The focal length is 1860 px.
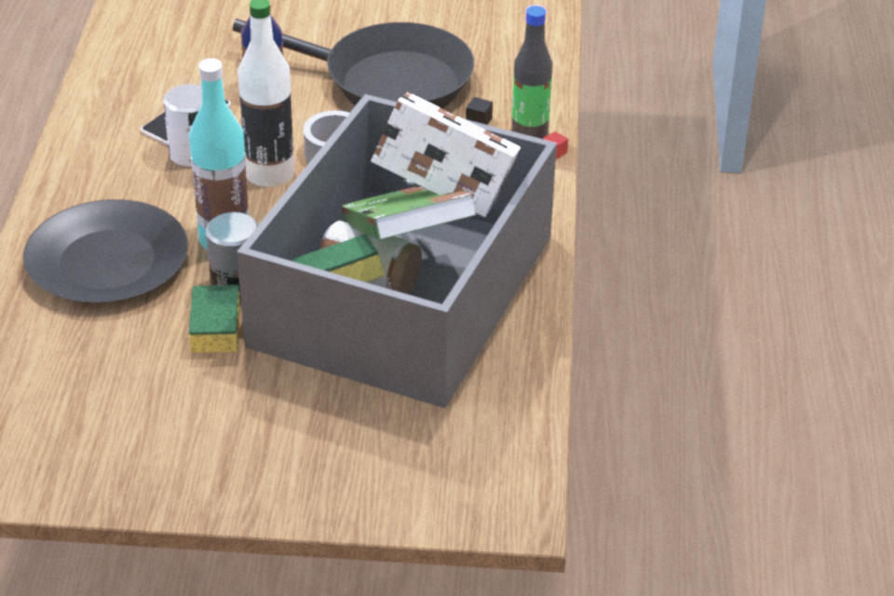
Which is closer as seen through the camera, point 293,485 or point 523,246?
point 293,485

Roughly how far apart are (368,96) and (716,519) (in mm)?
1139

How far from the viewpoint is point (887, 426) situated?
3.572 meters

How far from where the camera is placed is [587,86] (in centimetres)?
444.3

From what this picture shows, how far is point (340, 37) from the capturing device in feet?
10.338

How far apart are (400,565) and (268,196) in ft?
2.659

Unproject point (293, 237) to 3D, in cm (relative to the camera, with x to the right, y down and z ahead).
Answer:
(-21.3, -8.5, 258.5)

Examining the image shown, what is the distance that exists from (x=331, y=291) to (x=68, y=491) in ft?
1.379

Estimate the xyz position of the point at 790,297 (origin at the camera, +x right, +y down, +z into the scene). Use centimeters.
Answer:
(71.3, -0.1, 386.0)

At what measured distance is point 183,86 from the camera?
284.0 centimetres

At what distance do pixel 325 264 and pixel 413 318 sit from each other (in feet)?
0.610

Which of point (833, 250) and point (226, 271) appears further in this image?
point (833, 250)

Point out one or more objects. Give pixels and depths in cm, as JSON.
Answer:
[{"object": "plate", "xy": [105, 250], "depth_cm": 270.3}, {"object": "box", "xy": [444, 152], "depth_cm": 253.6}]

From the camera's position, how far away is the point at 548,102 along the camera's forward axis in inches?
113.44

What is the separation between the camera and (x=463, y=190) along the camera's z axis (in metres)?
2.547

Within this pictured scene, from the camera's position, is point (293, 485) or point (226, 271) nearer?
point (293, 485)

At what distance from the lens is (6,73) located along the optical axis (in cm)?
445.4

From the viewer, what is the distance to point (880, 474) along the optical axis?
3.475m
